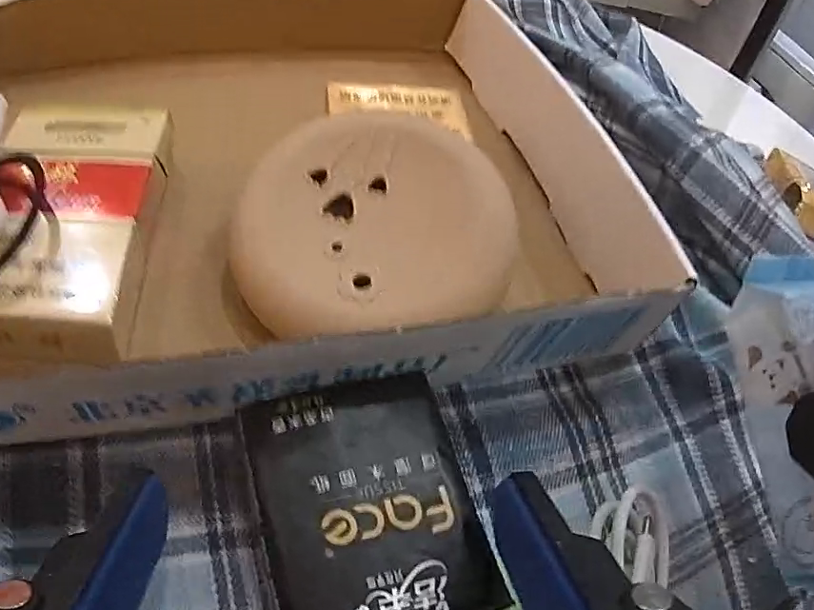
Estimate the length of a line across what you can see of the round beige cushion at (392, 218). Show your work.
Actual span ~ 8.1 cm
Opposite edges: (230, 235), (513, 206)
Apparent span = sqrt((513 - 230)**2 + (235 - 206)**2) = 284 px
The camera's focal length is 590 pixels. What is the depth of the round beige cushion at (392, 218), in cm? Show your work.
Depth = focal length * actual span / apparent span = 590 * 8.1 / 284 = 16.8 cm
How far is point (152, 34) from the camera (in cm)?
22.8
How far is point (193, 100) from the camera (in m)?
0.22
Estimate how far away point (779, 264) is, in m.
0.11
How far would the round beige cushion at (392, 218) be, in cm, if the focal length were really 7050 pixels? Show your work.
Depth = focal length * actual span / apparent span = 7050 * 8.1 / 284 = 201.1 cm
